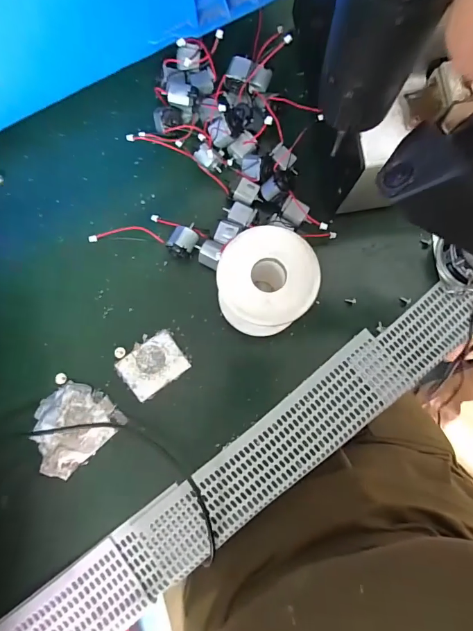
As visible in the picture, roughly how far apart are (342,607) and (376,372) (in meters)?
0.157

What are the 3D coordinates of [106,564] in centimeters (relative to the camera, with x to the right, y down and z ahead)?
(-9.2, 17.5, 27.1)

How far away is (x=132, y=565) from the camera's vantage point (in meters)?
0.272

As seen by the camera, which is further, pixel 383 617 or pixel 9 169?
pixel 9 169

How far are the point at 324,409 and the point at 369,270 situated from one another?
0.387ft

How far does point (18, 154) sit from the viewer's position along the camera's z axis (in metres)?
0.313

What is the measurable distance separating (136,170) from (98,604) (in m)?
0.322

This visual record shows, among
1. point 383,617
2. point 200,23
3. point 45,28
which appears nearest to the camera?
point 383,617

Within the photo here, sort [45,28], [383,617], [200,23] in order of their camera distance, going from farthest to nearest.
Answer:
1. [200,23]
2. [45,28]
3. [383,617]

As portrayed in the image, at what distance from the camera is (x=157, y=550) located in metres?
0.272

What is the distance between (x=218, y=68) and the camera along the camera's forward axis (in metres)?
0.300

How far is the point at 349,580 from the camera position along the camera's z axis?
0.197m

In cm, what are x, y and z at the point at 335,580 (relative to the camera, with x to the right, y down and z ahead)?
(5.2, 13.8, 20.1)

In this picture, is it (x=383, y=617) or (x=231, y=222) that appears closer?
(x=383, y=617)

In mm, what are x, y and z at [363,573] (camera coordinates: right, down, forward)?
(65, 132, 197)

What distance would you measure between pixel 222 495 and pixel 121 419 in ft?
0.306

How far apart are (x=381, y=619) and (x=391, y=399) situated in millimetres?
147

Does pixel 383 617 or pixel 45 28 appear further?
pixel 45 28

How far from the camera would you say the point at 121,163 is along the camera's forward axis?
0.315 m

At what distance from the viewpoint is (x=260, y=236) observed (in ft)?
0.801

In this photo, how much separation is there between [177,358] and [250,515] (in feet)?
0.408

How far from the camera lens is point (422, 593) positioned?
0.576 feet

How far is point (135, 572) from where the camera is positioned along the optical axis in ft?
0.888
